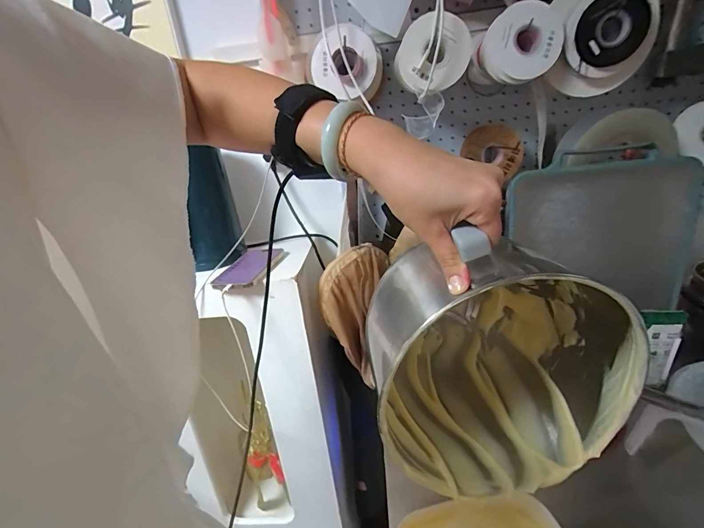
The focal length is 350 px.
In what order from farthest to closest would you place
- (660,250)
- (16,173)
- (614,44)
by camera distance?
(660,250), (614,44), (16,173)

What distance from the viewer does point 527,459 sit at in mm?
352

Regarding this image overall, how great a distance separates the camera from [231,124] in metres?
0.296

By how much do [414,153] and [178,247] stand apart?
0.611 ft

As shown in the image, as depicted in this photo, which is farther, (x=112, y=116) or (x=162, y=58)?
(x=162, y=58)

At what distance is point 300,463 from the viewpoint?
30.17 inches

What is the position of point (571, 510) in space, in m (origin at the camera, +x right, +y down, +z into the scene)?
(0.296, 0.332, 0.476)

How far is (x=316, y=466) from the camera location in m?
0.753

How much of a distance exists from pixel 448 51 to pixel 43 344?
584 millimetres

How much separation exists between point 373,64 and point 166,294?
49.5 centimetres

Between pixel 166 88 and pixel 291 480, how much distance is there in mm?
825

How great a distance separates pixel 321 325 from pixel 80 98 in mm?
689

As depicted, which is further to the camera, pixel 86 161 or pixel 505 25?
pixel 505 25

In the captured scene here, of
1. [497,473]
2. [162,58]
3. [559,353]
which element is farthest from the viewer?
[559,353]

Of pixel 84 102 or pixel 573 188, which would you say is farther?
pixel 573 188

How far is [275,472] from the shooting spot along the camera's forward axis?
818 mm

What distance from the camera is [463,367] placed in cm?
45.7

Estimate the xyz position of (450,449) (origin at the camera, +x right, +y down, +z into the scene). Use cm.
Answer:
(10.4, 19.4, 37.0)

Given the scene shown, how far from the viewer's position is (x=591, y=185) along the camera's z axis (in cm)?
58.0

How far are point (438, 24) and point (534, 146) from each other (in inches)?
15.30

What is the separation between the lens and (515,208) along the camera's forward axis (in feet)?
2.029

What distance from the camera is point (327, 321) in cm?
66.7

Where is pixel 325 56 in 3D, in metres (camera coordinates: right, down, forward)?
(-0.043, -0.335, 0.568)
